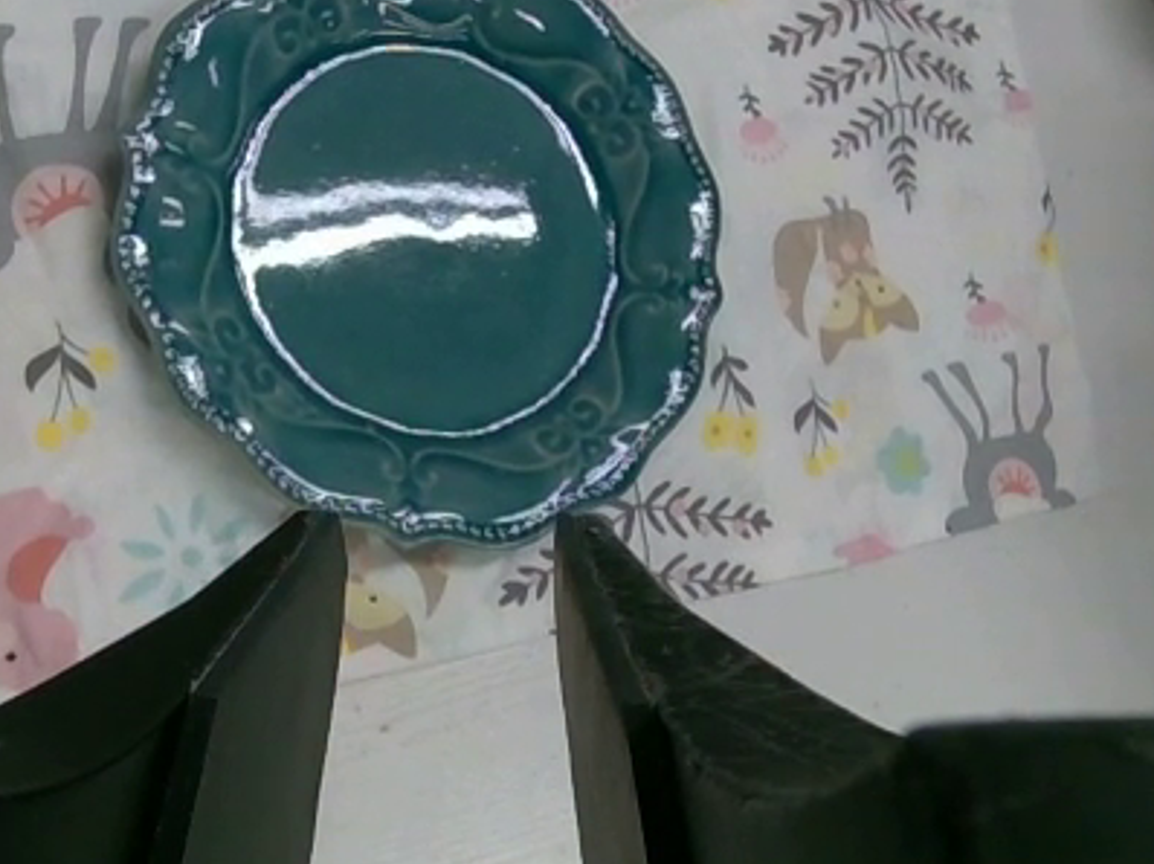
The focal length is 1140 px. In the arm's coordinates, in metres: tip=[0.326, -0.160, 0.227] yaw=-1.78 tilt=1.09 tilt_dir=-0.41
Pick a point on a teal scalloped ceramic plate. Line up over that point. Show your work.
Teal scalloped ceramic plate: pixel (416, 236)
Where the gripper would land: (219, 572)
Error right in the picture ≈ 0.060 m
Error up in the picture ≈ 0.110 m
Picture right, in the arm's axes = (cos(yaw), sin(yaw)) = (cos(-1.78), sin(-1.78)) = (-0.208, -0.978)
Picture up, in the arm's axes = (-sin(yaw), cos(yaw)) = (0.978, -0.208)
Move = error right · picture right + error up · picture up = 0.060 · (-0.208, -0.978) + 0.110 · (0.978, -0.208) = (0.095, -0.082) m
Target = tip + move = (0.326, -0.160) + (0.095, -0.082) = (0.421, -0.242) m
Length of the move = √(0.095² + (-0.082)²) = 0.125 m
Lined up before the move (within 0.02 m)? 0.125 ≥ 0.02, so no
